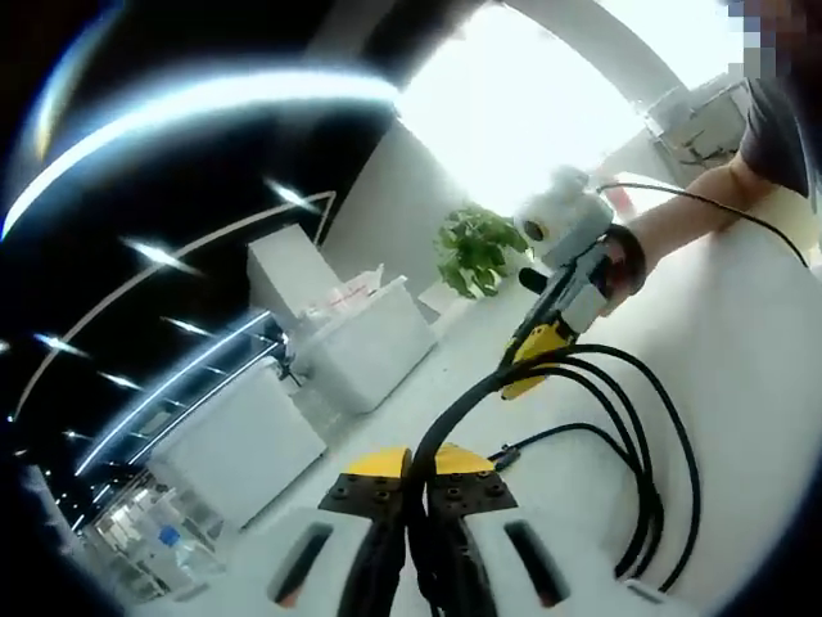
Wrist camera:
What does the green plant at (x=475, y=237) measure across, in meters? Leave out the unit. 0.283
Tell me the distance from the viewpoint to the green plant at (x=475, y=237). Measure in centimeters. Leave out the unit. 87.2
